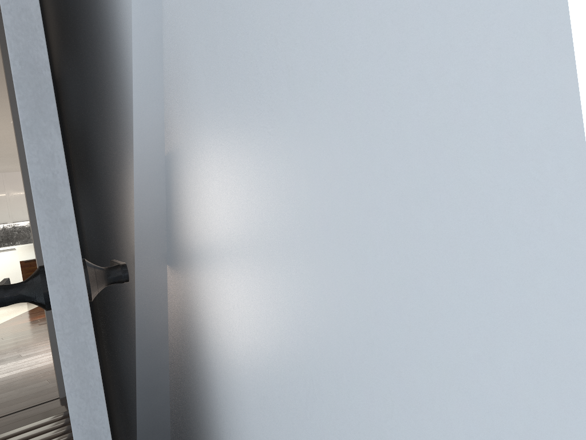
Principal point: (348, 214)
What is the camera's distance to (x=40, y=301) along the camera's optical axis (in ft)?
2.11

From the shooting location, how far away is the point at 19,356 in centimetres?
464

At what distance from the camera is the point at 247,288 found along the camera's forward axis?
0.52 metres

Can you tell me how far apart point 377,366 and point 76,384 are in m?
0.46

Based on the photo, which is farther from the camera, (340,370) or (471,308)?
(340,370)

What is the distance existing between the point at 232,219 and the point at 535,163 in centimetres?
39

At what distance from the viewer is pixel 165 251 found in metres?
0.87

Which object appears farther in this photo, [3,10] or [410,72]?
[3,10]

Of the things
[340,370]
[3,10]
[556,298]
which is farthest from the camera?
[3,10]

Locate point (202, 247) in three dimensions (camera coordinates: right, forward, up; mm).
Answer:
(-189, 654, -43)

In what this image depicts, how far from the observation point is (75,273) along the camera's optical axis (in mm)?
612

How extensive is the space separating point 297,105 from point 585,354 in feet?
0.82

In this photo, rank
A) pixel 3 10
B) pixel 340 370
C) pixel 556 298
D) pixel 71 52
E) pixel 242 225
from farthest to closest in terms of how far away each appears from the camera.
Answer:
pixel 71 52, pixel 3 10, pixel 242 225, pixel 340 370, pixel 556 298

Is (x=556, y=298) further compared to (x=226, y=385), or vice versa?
(x=226, y=385)

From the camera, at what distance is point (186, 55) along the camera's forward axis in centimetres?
59

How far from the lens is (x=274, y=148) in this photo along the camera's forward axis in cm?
41

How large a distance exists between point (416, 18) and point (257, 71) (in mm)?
207

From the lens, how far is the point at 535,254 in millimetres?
200

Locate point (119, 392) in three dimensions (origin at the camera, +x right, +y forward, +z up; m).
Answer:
(-0.55, 1.21, -0.43)

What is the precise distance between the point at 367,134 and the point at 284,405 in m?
0.30

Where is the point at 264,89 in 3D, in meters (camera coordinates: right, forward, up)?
(-0.07, 0.41, 0.10)

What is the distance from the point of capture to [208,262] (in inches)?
25.3

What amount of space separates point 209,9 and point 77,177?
3.19 feet
